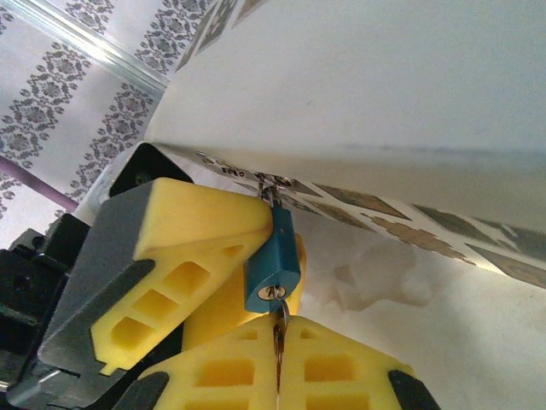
Say the depth of the key @ (279,328). Roughly is fine.
=> Maybe 83 millimeters.
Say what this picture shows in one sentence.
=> Yellow gripper fingers are close to a blue-green padlock with a key in it, beside a pale surface with a patterned border.
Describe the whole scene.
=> A gripper with yellow, ribbed fingers and dark grey and black parts reaches in around a blue-green padlock that has a key in it. Behind it are off-white surfaces with a strip of brown and grey diamond shapes. At the upper left there is a pale surface with dark floral stripes, crossed by a clear or whitish strip.
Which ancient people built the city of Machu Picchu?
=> The Inca built Machu Picchu in the 15th century.
how far pixel (154,178) from the key @ (279,328)
Roughly is fine.
=> They're about 123 millimeters apart.
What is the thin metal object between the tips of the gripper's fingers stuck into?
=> It is stuck into the keyhole at the bottom of the lock.
